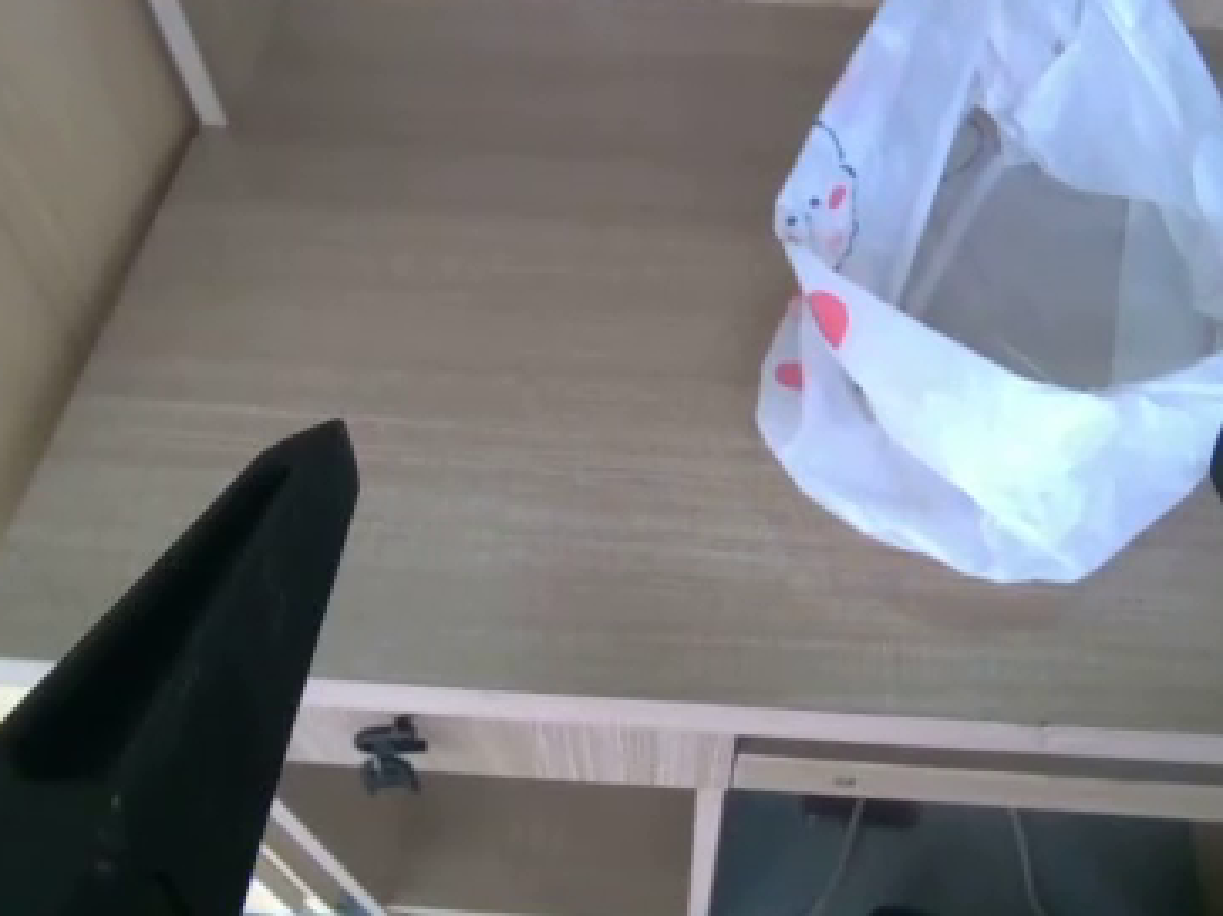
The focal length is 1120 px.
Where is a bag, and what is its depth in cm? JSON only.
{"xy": [1049, 308], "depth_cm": 54.7}
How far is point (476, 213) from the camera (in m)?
0.58
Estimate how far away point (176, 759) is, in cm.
8.5
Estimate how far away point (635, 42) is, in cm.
66.7
